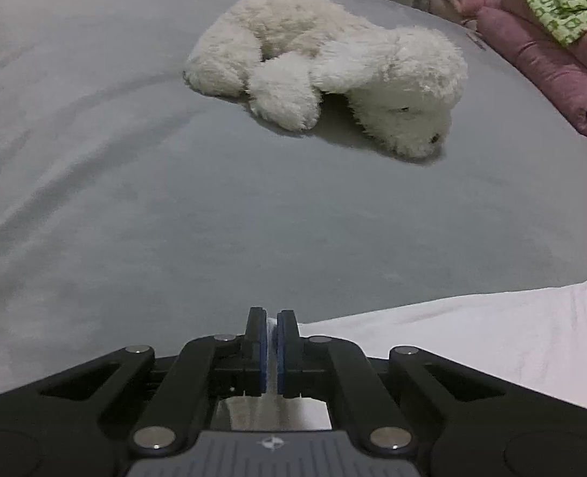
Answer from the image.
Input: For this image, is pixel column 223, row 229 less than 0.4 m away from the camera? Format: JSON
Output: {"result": true}
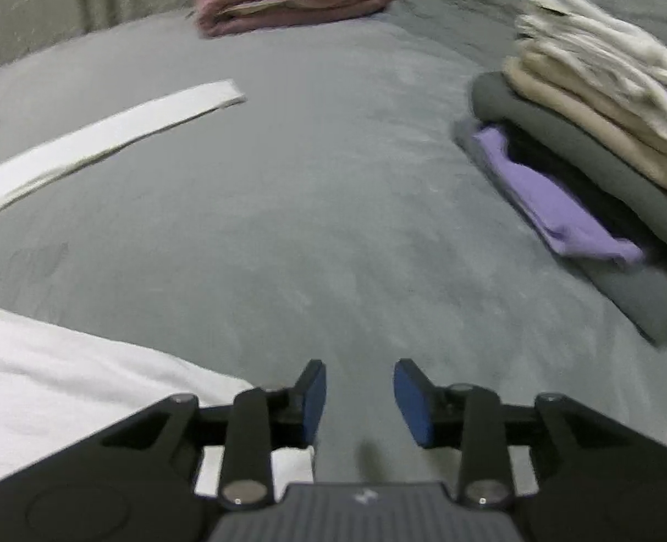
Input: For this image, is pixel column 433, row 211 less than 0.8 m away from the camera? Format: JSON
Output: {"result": true}
